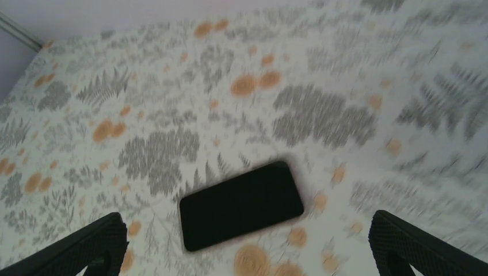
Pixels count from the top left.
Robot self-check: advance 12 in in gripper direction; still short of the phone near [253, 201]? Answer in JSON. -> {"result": false}
